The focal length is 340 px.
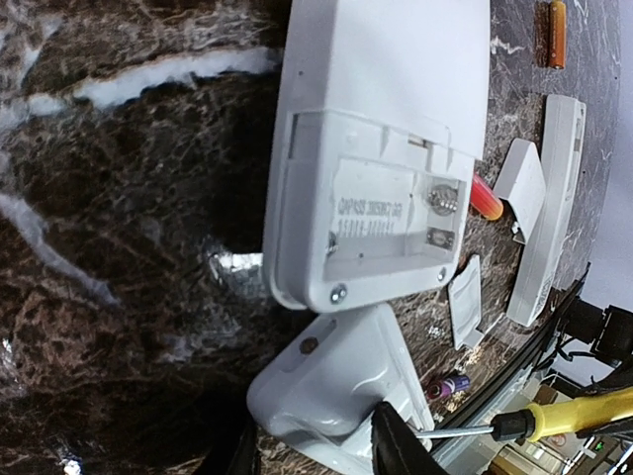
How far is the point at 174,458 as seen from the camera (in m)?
0.081

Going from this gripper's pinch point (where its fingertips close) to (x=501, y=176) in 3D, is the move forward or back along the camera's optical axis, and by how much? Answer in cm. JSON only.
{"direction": "forward", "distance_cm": 4.2}

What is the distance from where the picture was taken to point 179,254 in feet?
0.217

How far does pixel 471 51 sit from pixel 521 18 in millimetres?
100

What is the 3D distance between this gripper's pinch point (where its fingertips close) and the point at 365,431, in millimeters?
19

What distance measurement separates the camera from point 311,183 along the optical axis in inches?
2.11

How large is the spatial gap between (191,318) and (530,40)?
0.627 ft

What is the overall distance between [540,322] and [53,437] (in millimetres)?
427

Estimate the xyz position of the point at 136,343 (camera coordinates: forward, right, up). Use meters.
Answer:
(0.066, -0.038, -0.023)

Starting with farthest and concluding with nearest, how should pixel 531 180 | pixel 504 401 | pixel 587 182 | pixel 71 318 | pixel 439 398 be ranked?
pixel 504 401 > pixel 587 182 > pixel 439 398 > pixel 531 180 > pixel 71 318

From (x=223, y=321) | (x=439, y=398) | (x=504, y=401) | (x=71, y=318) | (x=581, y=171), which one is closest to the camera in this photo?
(x=71, y=318)

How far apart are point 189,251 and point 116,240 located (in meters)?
0.016

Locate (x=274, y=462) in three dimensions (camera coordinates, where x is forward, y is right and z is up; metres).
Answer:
(0.109, -0.013, -0.085)

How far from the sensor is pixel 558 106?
5.60 inches

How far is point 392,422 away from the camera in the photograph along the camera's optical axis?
0.255 feet

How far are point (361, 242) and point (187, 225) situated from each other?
0.115ft

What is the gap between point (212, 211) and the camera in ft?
0.221

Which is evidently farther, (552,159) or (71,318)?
(552,159)

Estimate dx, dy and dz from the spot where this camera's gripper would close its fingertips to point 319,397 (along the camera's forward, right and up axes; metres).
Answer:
(-0.011, 0.001, 0.013)

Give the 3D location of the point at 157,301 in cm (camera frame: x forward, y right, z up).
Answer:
(6.6, -3.2, -1.3)

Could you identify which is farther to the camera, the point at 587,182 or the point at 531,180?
the point at 587,182

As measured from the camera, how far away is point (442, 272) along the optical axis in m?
0.080

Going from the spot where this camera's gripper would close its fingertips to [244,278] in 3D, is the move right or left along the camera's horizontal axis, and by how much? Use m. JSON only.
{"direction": "left", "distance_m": 0.017}

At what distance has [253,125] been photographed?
6.6 centimetres

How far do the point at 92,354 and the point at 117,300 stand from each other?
0.015 metres

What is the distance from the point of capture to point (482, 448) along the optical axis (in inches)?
15.72

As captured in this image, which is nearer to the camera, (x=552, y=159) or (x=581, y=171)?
(x=552, y=159)
